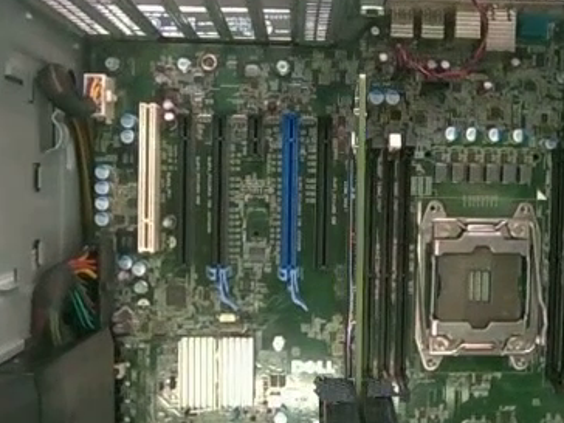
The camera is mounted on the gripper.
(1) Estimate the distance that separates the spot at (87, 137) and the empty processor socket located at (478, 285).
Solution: Roughly 24.7 centimetres.
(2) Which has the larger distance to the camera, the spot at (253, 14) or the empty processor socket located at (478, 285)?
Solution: The empty processor socket located at (478, 285).
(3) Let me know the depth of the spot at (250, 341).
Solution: Roughly 36.5 centimetres.
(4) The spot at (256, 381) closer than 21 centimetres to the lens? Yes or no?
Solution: No.
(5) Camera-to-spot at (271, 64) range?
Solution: Roughly 36.5 centimetres.
